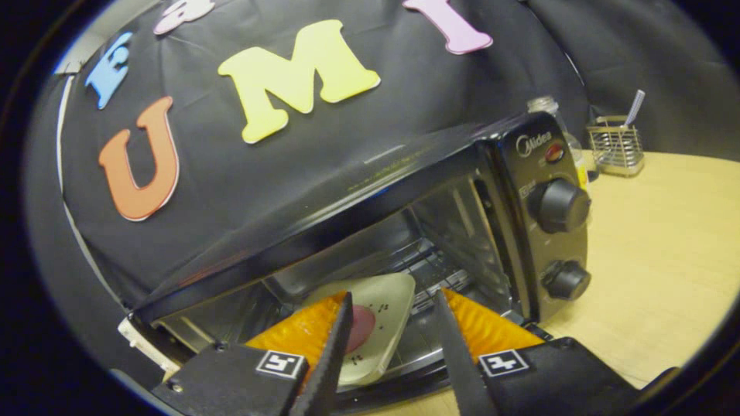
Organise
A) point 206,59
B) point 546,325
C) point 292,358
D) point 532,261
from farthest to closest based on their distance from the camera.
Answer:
point 206,59, point 546,325, point 532,261, point 292,358

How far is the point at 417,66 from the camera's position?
0.524m

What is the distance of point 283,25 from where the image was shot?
463 mm

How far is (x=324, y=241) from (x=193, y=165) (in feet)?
1.818

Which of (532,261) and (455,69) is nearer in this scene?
(532,261)

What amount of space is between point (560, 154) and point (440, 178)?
78mm

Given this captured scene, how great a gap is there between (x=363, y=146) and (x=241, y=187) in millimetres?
299

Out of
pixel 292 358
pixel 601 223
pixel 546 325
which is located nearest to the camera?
pixel 292 358

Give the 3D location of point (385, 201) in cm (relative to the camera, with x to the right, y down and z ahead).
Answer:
(0.7, -0.3, 11.7)

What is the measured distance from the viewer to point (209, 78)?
0.440 m

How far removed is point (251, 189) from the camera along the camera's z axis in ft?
1.700

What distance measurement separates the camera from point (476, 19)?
0.509 metres

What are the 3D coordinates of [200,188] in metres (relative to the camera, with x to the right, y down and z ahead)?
(-0.405, -0.047, 0.489)

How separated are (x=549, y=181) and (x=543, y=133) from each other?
3.1 centimetres

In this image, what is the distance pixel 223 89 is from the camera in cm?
45.8

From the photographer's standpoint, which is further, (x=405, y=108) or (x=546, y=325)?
(x=405, y=108)

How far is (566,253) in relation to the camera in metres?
0.129

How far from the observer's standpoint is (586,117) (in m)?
0.592

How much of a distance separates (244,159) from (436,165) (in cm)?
51.0

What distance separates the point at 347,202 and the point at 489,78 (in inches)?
26.83

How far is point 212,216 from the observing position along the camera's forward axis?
0.509 metres

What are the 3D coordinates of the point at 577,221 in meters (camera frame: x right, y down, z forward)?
(0.118, 0.011, 0.107)
